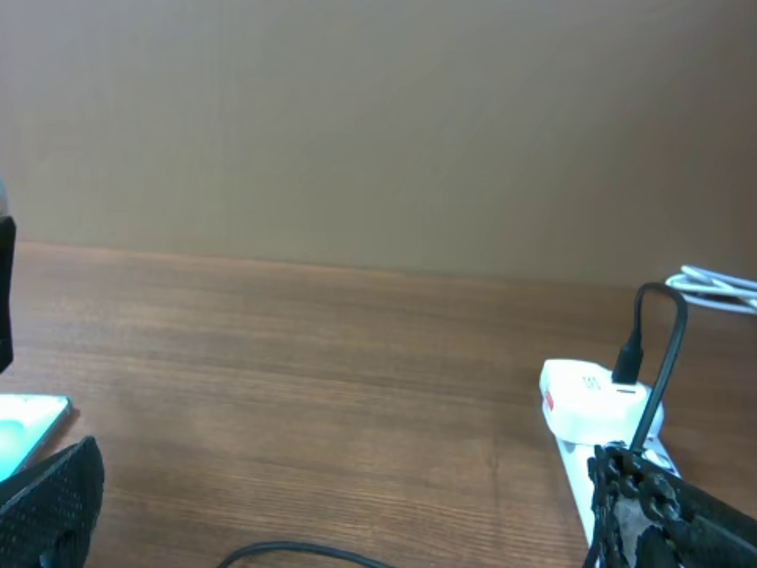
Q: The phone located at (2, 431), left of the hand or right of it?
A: left
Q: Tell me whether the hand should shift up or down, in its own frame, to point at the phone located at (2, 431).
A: down
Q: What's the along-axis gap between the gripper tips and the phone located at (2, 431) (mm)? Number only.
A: 202
